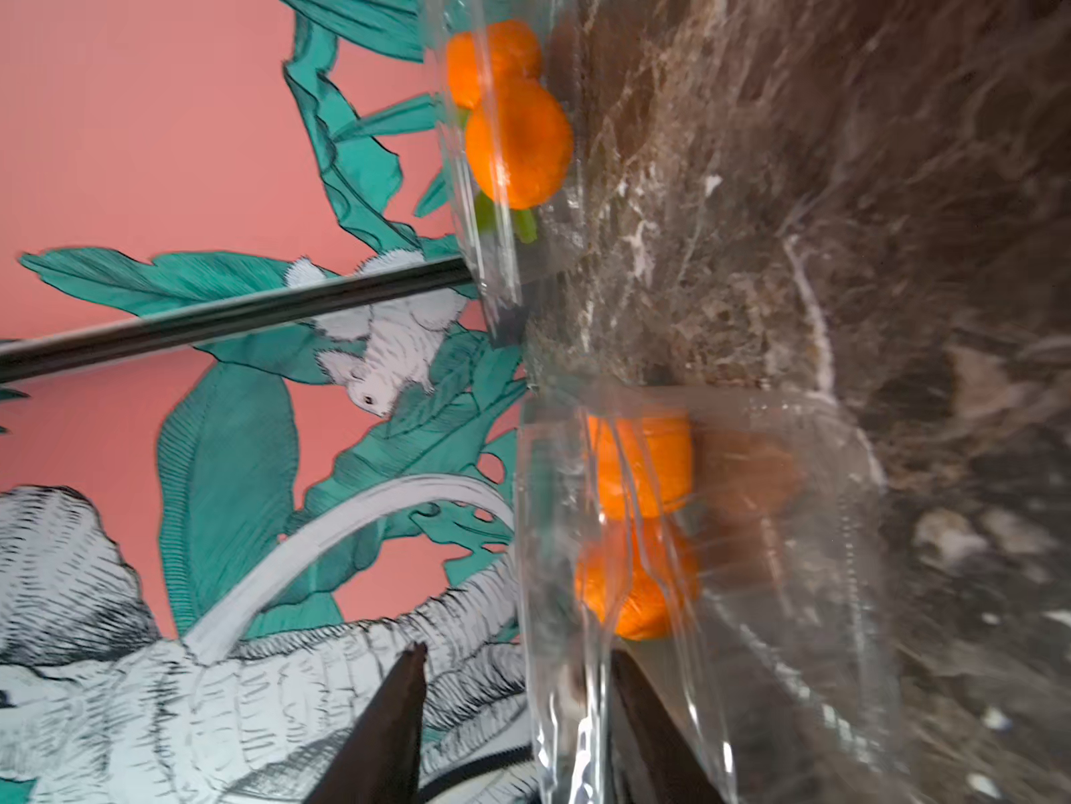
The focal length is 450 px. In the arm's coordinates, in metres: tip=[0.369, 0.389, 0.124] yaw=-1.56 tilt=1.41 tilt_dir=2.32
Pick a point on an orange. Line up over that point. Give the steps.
Orange: at (511, 40)
Going straight down, the gripper lands at: (967, 553)
Offset right in the image ≈ -0.290 m
Offset up in the image ≈ -0.061 m (measured parallel to the ground, though from here the point appears above the landing spot)
Image right, in the arm's axes = (cos(yaw), sin(yaw)) = (cos(-1.56), sin(-1.56)) = (0.011, -1.000)
Image up, in the arm's axes = (-sin(yaw), cos(yaw)) = (1.000, 0.011)
Move = offset right × image right + offset up × image up = -0.290 × (0.011, -1.000) + (-0.061) × (1.000, 0.011) = (-0.064, 0.289) m
Goal = tip + move = (0.369, 0.389) + (-0.064, 0.289) = (0.305, 0.678) m
Distance to move = √((-0.064)² + 0.289²) = 0.296 m
Lined up before moving (within 0.02 m)? 0.296 ≥ 0.02, so no
